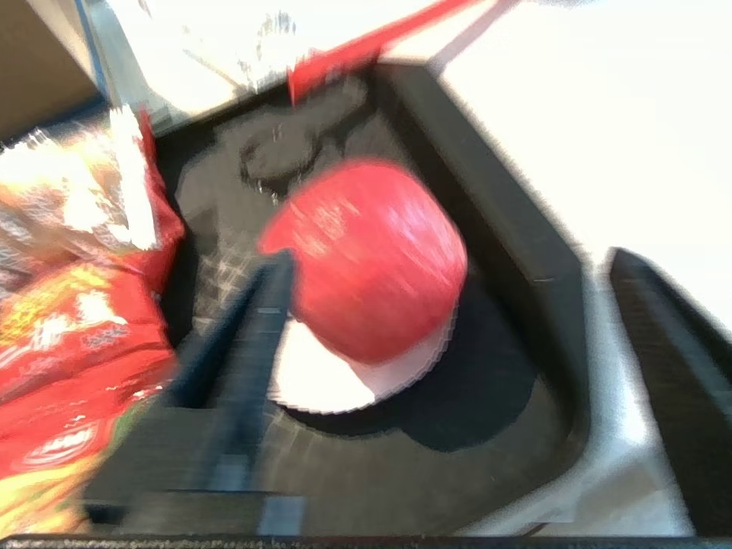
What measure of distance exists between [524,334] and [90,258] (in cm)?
20.2

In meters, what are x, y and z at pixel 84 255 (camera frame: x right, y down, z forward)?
(-0.131, -0.009, 0.244)

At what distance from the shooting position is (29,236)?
24.6 centimetres

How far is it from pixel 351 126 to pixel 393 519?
203mm

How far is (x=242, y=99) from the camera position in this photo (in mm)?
299

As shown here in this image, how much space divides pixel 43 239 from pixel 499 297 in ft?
0.705

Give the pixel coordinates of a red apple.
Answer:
(370,258)

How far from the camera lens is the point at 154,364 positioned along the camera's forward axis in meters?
0.209

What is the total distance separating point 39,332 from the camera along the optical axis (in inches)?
8.52

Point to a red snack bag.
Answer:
(53, 358)

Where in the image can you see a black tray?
[503, 229]

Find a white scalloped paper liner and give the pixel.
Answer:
[319,381]

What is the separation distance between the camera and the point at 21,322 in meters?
0.221

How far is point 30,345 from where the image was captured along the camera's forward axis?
214 mm

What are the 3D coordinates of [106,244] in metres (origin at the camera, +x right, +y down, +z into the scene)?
(-0.119, -0.014, 0.239)

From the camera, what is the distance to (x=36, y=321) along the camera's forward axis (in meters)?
0.219

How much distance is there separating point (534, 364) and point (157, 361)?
0.156m

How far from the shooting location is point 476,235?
21.2cm
